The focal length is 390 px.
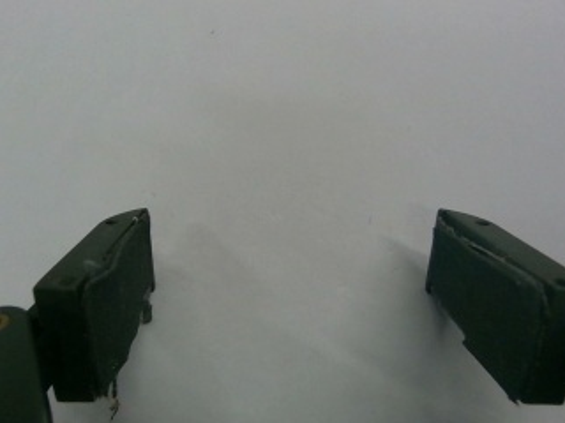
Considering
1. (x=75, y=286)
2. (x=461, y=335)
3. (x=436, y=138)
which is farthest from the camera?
(x=436, y=138)

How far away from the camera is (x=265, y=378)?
0.329 feet

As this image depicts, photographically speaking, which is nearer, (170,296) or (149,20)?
(170,296)

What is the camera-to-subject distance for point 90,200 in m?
0.120

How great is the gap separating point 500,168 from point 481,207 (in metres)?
0.020

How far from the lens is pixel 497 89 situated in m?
0.159

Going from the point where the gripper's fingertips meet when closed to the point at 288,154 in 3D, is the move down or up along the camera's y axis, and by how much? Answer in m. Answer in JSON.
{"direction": "up", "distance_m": 0.027}

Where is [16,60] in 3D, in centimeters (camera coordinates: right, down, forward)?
(-10.7, -6.1, 14.7)

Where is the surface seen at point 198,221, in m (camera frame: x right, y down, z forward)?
(-0.027, 0.003, 0.120)

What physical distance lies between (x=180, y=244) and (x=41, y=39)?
0.375 ft

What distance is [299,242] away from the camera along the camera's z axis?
0.119 meters

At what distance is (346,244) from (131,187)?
0.236 ft

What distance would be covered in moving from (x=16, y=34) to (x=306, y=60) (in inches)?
4.83

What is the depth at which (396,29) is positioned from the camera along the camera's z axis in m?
0.173

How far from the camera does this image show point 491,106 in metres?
0.154

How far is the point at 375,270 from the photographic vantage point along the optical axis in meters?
0.117

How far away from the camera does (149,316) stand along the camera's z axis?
0.338ft

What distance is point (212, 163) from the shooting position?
13.1cm

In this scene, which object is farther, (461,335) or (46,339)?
(461,335)

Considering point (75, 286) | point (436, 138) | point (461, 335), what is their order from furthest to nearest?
point (436, 138) > point (461, 335) > point (75, 286)

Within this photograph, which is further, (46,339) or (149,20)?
(149,20)

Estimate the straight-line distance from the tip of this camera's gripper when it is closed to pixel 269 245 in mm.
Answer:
9

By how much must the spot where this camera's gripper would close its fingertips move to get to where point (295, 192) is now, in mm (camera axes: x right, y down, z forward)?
(2, -13, 15)

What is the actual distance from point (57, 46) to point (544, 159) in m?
0.194

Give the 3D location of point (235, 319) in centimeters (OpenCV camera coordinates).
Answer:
(-1.3, 3.0, 10.7)

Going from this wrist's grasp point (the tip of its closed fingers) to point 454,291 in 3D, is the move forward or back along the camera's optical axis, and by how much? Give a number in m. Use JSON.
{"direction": "back", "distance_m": 0.027}

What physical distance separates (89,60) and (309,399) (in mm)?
148
